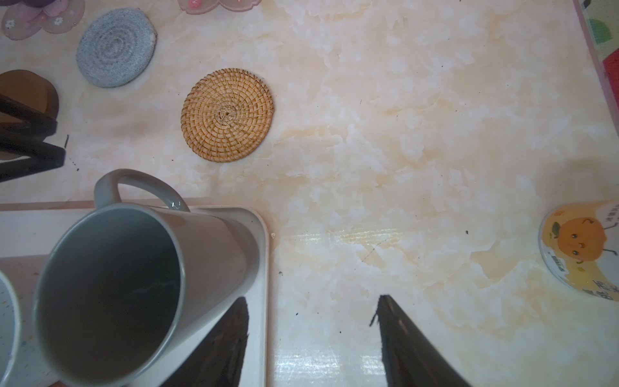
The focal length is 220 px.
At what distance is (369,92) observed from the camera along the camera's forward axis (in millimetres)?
244

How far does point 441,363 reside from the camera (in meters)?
0.06

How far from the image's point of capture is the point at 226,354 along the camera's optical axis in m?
0.07

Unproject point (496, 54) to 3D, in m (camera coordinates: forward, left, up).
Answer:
(0.241, -0.204, 0.134)

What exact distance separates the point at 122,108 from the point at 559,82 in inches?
19.51

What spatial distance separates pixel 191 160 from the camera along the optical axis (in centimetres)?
24.5

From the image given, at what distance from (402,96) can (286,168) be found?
0.483 ft

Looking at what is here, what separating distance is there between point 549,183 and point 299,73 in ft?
0.91

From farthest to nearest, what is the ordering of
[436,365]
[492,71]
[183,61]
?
[183,61], [492,71], [436,365]

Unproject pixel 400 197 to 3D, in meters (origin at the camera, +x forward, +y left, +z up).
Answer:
(0.219, -0.089, -0.013)

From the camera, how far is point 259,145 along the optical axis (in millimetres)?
239

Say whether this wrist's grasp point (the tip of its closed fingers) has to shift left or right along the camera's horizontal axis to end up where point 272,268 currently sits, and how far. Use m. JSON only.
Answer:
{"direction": "left", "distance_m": 0.038}

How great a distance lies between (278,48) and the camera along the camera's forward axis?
0.869 ft

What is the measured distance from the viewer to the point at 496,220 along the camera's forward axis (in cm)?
20.7

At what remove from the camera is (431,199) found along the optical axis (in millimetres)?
216

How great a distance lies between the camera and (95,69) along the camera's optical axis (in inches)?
10.76

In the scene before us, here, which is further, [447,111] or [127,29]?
[127,29]

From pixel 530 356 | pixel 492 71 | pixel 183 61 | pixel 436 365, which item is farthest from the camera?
pixel 183 61

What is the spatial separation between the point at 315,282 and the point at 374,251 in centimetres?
6.3

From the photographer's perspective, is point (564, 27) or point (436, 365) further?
point (564, 27)

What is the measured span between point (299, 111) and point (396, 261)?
17.8 centimetres

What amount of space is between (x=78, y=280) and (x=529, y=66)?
0.42 m

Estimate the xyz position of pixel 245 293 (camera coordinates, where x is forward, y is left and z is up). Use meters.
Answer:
(0.209, 0.065, -0.099)

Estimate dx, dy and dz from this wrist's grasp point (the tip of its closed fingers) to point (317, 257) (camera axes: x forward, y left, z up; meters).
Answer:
(0.120, -0.006, -0.017)

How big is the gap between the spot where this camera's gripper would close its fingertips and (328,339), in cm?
13.4

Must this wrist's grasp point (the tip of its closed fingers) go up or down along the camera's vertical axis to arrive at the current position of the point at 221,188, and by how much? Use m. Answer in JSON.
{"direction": "up", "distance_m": 0.046}

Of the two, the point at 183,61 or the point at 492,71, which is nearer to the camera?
the point at 492,71
